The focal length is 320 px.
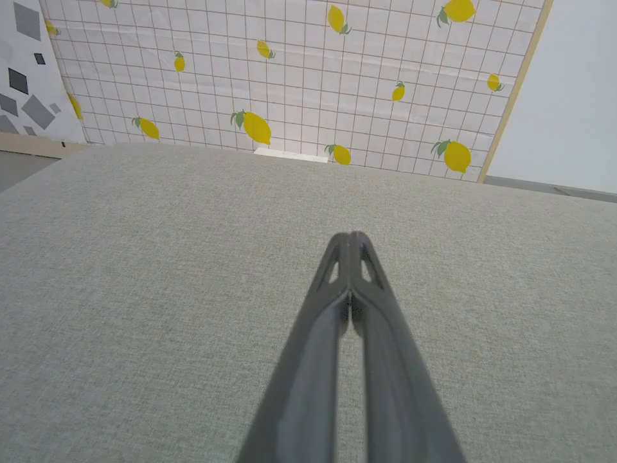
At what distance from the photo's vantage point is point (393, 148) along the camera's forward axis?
90.9cm

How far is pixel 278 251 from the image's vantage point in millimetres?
278

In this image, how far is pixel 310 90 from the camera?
0.856 meters

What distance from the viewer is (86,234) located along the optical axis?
0.948 feet

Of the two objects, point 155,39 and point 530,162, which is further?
point 530,162

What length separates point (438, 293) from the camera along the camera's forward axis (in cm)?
24.4

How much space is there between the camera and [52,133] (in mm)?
1107

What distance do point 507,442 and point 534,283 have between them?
14.3 cm

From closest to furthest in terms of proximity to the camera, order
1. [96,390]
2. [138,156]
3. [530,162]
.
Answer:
[96,390] < [138,156] < [530,162]

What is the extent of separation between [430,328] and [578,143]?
117.6cm

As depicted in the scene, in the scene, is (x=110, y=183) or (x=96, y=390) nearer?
(x=96, y=390)

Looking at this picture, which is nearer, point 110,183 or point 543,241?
point 543,241

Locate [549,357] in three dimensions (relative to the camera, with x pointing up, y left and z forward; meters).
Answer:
(-0.087, -0.165, 0.202)

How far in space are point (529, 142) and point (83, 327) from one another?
1.243 m

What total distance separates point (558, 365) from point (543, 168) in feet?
3.683

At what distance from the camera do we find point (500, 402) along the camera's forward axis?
180mm

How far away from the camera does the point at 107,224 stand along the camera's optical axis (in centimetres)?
30.2

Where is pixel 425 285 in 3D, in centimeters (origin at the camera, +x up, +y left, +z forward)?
(-4.3, -9.4, 25.0)

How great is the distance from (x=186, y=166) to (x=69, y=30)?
0.827m

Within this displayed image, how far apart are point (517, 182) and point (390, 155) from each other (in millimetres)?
534

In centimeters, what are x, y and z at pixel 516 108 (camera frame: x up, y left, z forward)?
(39.3, -66.4, 93.4)

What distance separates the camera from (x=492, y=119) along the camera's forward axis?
808 mm

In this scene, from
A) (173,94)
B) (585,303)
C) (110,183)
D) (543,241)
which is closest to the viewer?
(585,303)
